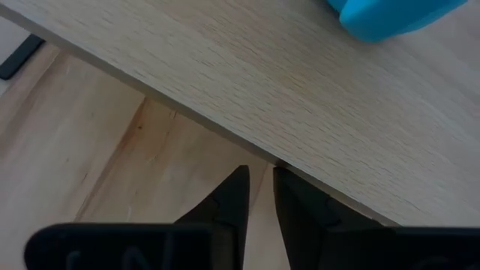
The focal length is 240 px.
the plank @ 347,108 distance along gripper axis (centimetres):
2
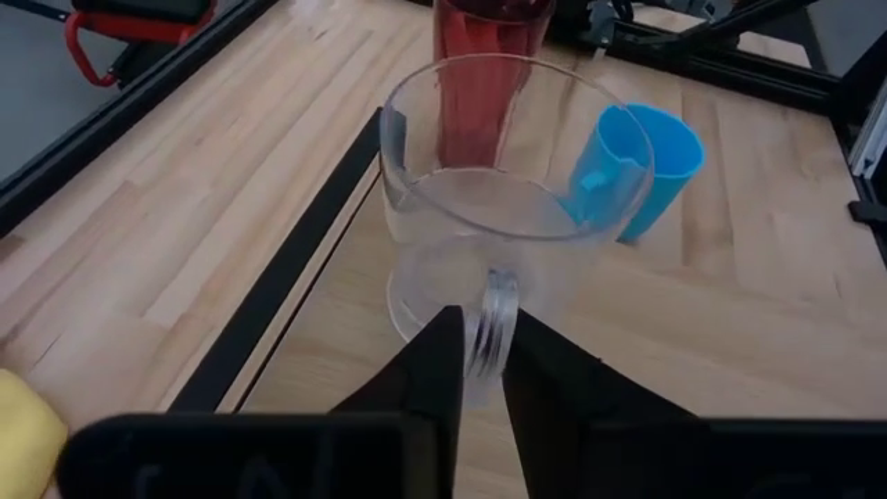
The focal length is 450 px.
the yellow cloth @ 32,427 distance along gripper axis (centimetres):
11
